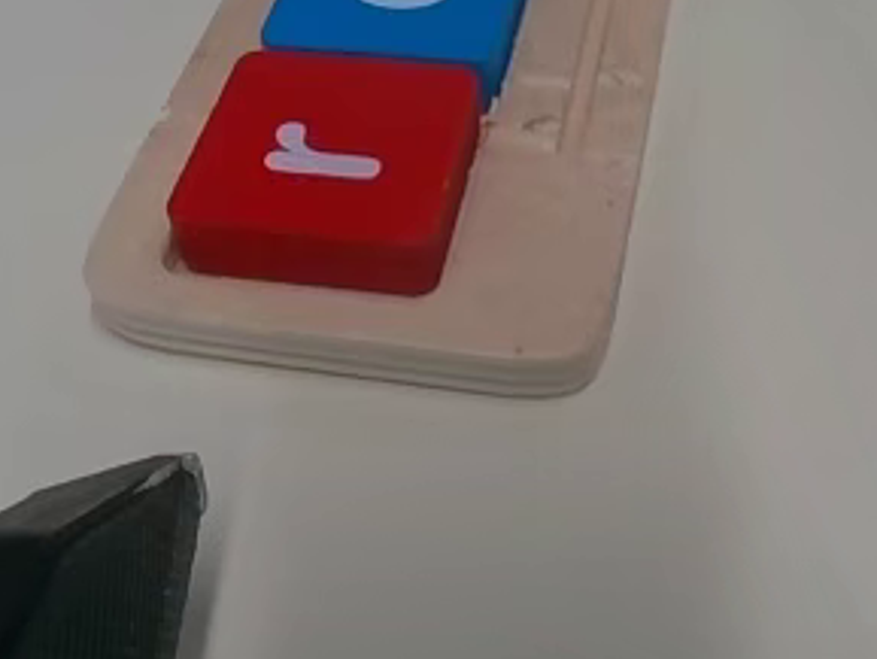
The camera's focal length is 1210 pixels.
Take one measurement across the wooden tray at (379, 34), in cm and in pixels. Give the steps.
Actual size ≈ 5.9 cm
Edge pixels: (221, 7), (654, 83)
Size in the image = √((654 - 221)² + (83 - 7)²) = 440 px
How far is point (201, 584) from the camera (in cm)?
11.7
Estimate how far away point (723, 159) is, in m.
0.152
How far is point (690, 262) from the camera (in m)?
0.140
